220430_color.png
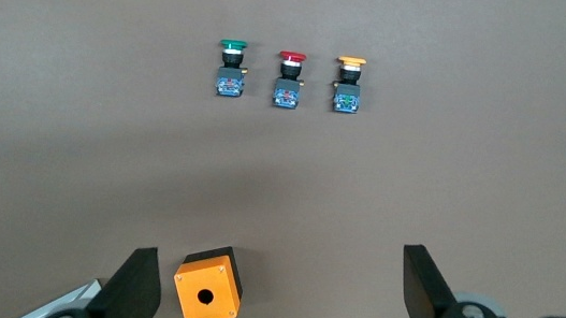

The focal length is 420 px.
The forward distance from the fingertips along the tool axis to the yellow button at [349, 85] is 425 mm.
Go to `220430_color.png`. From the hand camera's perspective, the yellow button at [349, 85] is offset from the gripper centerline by 35 mm up.
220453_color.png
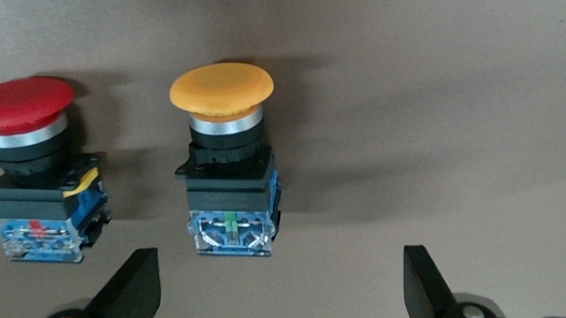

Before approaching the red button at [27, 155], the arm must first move 103 mm left and 38 mm up.
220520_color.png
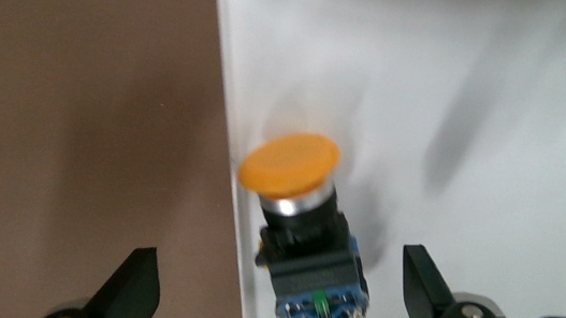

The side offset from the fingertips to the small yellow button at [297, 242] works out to 5 mm right.
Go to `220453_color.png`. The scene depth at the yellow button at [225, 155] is 164 mm.
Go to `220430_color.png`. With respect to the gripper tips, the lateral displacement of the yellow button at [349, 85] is 72 mm right.
